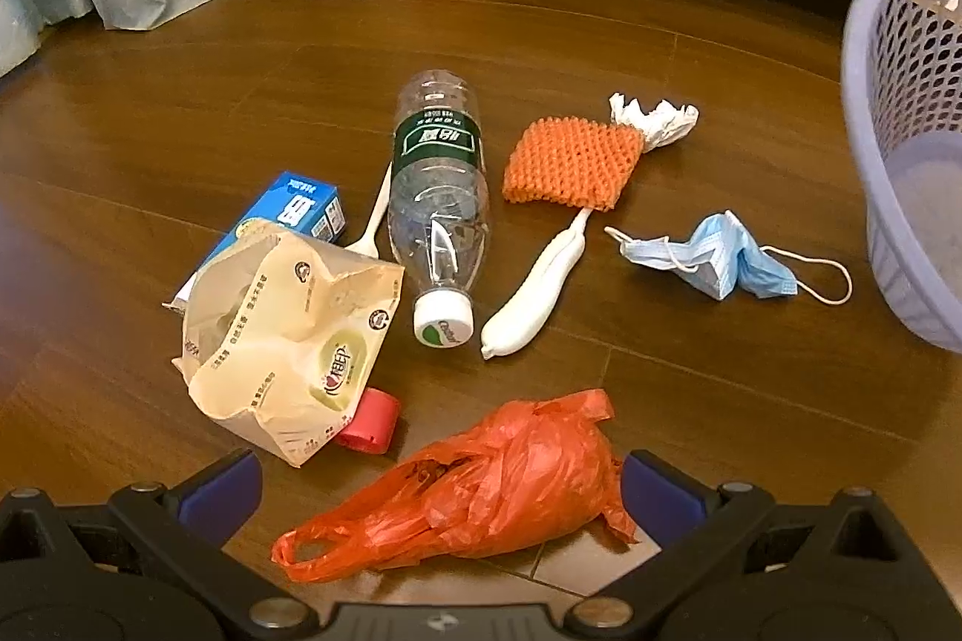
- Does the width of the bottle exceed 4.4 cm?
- yes
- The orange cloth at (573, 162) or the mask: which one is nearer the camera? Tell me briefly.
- The mask is nearer the lens.
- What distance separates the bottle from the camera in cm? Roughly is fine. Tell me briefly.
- Around 33 cm.
